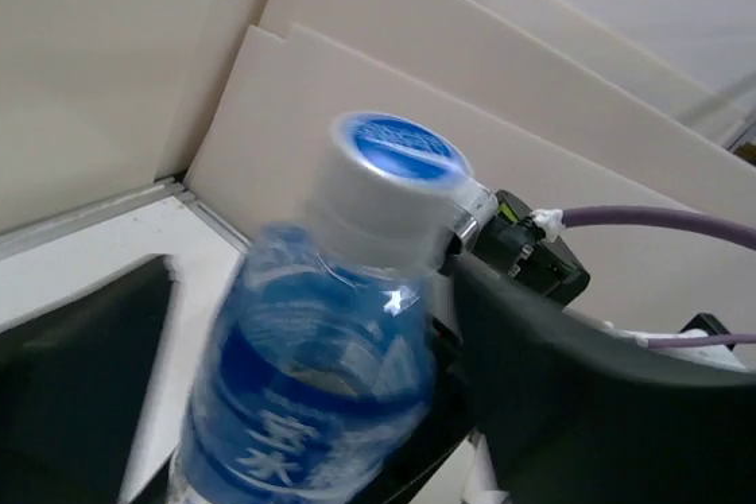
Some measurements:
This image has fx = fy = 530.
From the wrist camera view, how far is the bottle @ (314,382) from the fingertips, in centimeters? I'd put it at 4.9 centimeters.
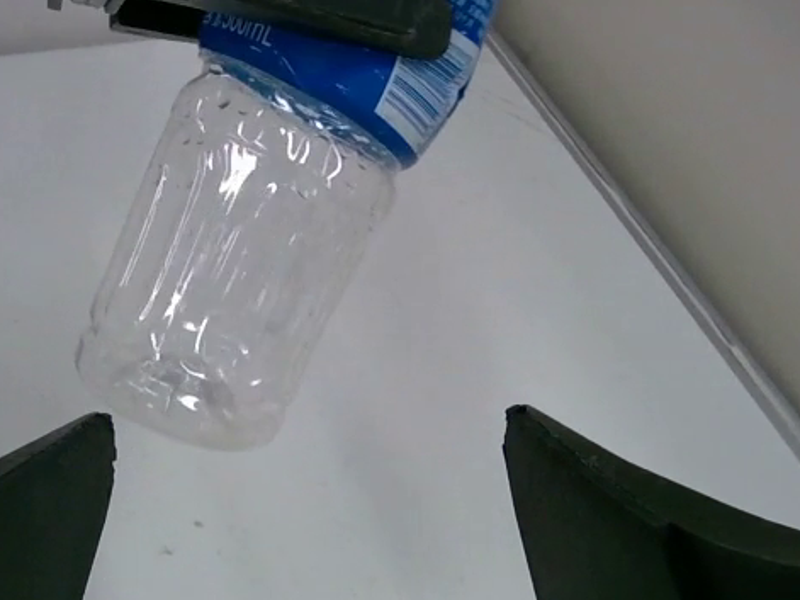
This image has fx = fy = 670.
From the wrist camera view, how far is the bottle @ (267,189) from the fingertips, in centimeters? I'd put it at 6.3 centimeters.
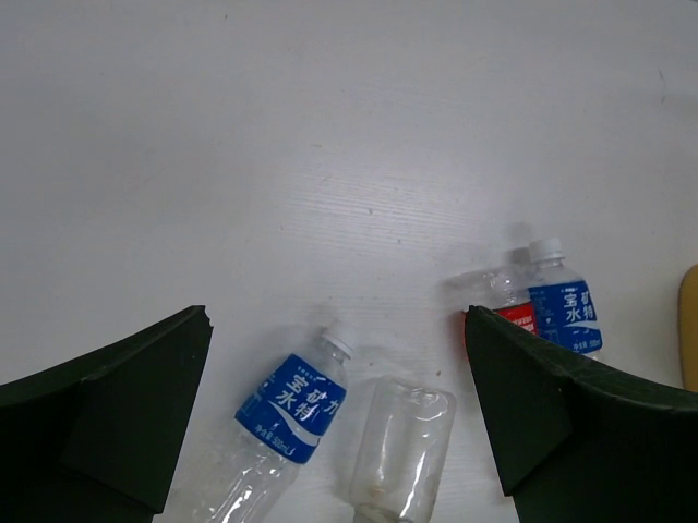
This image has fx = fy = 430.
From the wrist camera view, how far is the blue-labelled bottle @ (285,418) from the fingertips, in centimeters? I'd put it at 20.8 centimeters.
